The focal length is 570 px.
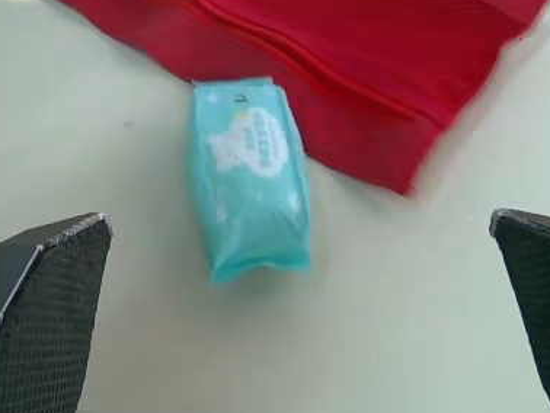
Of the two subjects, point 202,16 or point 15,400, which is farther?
point 202,16

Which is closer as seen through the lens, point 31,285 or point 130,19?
point 31,285

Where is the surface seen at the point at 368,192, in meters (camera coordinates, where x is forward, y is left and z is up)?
(0.252, -0.041, 0.006)

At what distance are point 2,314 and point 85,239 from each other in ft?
0.092

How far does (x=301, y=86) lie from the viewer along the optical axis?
28.1cm

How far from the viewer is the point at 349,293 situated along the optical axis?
0.724 feet

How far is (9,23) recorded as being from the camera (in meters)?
0.304

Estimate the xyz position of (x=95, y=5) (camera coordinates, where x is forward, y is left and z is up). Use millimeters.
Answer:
(314, 102, 114)

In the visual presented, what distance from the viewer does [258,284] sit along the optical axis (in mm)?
219

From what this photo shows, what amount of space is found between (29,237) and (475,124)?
248mm

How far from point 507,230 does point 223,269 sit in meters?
0.125

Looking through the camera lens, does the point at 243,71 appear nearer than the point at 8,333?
No

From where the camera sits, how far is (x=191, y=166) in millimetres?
233

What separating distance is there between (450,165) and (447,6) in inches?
4.54

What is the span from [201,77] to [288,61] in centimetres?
4.5

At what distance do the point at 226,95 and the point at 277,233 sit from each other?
74mm

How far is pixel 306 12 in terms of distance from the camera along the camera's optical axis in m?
0.318

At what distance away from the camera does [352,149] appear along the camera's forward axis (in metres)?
0.262

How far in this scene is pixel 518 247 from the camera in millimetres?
95

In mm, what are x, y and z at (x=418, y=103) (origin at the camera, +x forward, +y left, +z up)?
(276, -68, 49)

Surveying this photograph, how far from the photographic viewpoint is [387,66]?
0.966 ft
